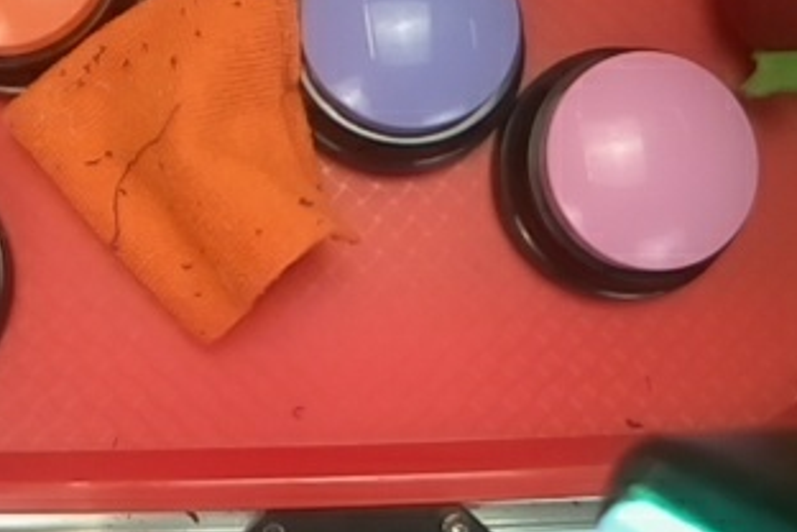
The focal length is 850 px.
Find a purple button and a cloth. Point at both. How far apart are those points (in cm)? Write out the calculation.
Purple button: at (407, 29), depth ≈ 25.8 cm
Cloth: at (190, 139), depth ≈ 24.2 cm
Offset in the image plane ≈ 7.4 cm
Depth offset = 25.8 - 24.2 = 1.6 cm
Straight-line distance = √(offset in the image plane² + depth offset²) = √(7.4² + 1.6²) = 7.6 cm
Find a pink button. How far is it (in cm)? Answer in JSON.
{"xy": [645, 164], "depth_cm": 25.5}
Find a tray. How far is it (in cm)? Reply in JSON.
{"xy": [289, 410], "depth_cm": 27.9}
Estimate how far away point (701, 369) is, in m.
0.284
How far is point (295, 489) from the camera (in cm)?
26.3
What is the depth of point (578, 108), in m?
0.257
